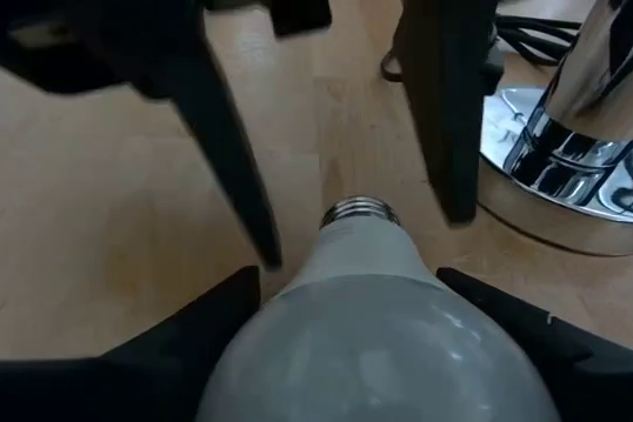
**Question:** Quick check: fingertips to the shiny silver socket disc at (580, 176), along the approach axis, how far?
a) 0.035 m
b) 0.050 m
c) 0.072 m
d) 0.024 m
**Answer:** b) 0.050 m

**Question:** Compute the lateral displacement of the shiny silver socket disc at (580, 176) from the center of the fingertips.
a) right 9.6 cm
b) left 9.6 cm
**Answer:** a) right 9.6 cm

